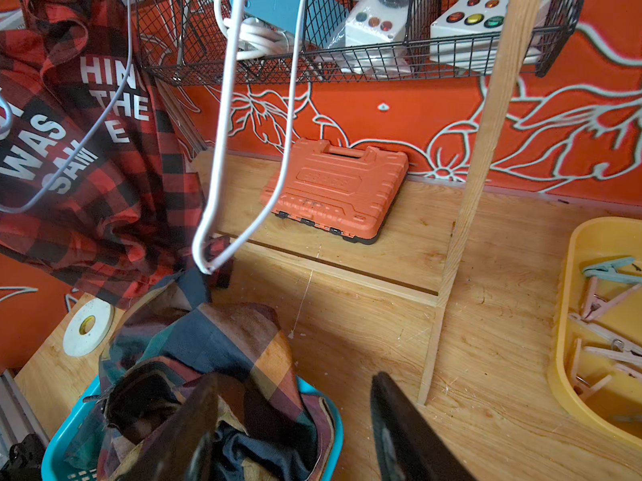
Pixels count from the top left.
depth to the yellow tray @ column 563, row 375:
30.7 centimeters.
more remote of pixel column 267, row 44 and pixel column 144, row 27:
Pixel column 144, row 27.
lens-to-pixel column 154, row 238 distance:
54.2 centimeters.
